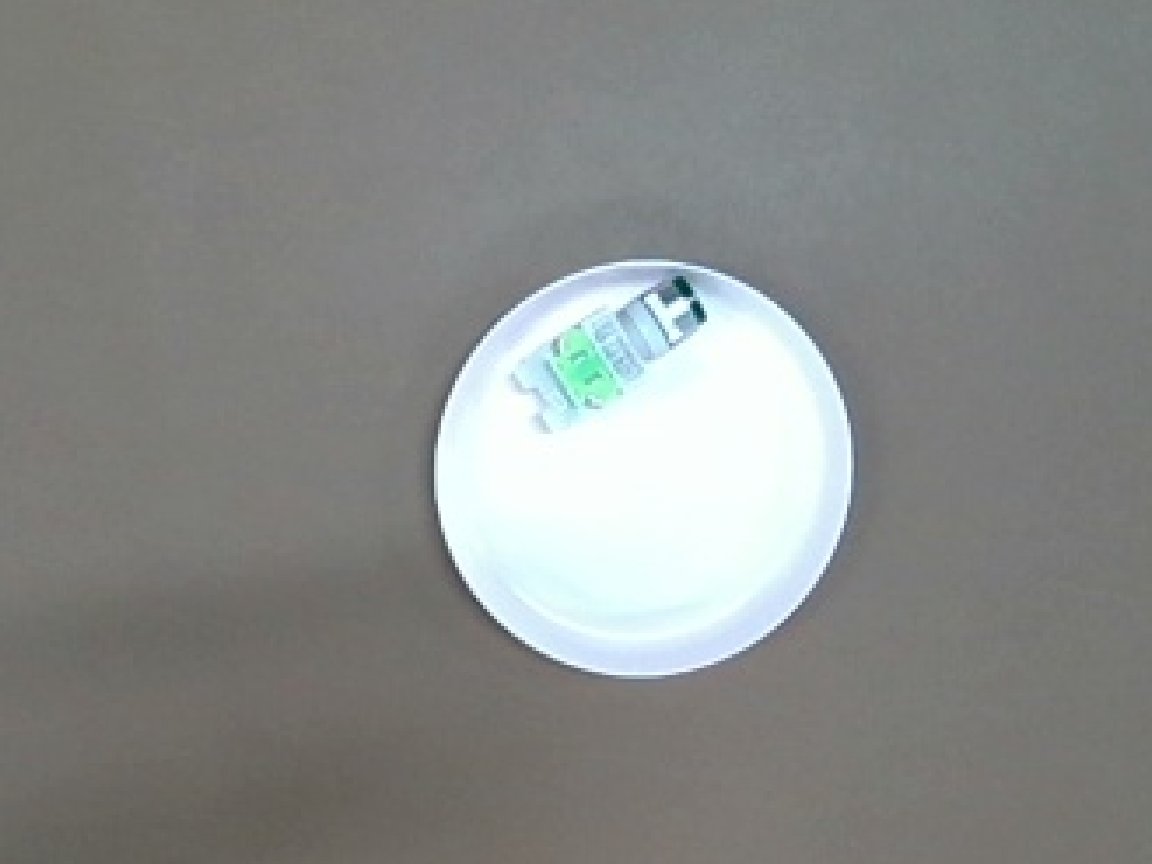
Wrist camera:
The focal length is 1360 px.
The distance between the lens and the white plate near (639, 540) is 61.8 centimeters.
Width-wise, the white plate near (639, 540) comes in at 18.3 centimeters.
